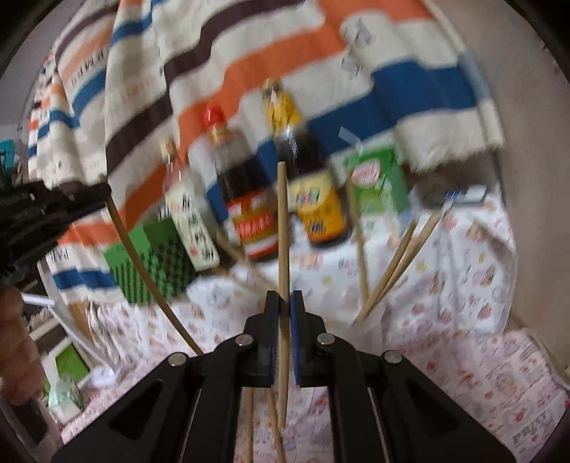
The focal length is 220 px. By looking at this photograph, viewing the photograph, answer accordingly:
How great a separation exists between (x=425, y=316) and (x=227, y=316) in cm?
31.5

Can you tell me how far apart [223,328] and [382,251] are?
0.933ft

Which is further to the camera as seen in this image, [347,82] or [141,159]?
[141,159]

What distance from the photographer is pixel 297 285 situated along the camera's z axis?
0.959 ft

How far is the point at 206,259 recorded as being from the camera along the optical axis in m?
0.34

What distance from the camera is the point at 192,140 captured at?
1.024 ft

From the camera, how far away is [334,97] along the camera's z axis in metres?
0.26

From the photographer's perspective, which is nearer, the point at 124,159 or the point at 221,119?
the point at 221,119

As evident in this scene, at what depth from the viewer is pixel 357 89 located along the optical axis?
0.24m

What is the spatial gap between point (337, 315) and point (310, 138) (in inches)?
9.45

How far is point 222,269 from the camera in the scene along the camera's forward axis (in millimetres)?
348

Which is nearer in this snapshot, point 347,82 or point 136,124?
point 347,82

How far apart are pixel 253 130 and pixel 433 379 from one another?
40.3 cm

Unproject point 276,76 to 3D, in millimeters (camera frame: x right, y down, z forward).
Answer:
(-10, -236, 249)

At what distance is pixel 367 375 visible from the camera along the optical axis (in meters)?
0.06

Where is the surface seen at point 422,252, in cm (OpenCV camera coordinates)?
(17.8, 1.5, 23.8)

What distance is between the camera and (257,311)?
320mm

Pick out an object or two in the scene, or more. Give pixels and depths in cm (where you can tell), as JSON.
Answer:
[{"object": "patterned tablecloth", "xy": [463, 303], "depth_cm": 22.2}, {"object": "clear plastic cup", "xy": [370, 321]}]
